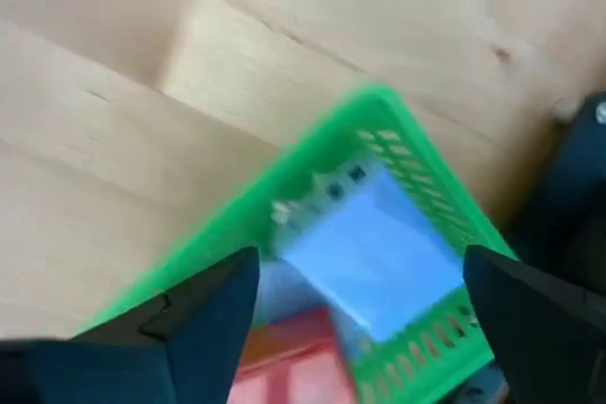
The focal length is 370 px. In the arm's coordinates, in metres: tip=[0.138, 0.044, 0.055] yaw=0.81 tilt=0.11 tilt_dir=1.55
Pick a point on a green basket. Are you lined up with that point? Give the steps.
Green basket: at (412, 369)
Spot straight below the gripper: (360, 244)
Offset right in the image ≈ 0.026 m
Offset up in the image ≈ -0.065 m
Image right, in the arm's axes = (cos(yaw), sin(yaw)) = (cos(0.81), sin(0.81)) = (0.689, 0.724)
Image up, in the arm's axes = (-sin(yaw), cos(yaw)) = (-0.724, 0.689)
Move = offset right * image right + offset up * image up = 0.026 * (0.689, 0.724) + (-0.065) * (-0.724, 0.689) = (0.065, -0.026) m
New position = tip + move = (0.138, 0.044) + (0.065, -0.026) = (0.203, 0.018) m
Distance to move = sqrt(0.065^2 + (-0.026)^2) = 0.070 m
Lined up (within 0.02 m)? 0.070 >= 0.02, so no
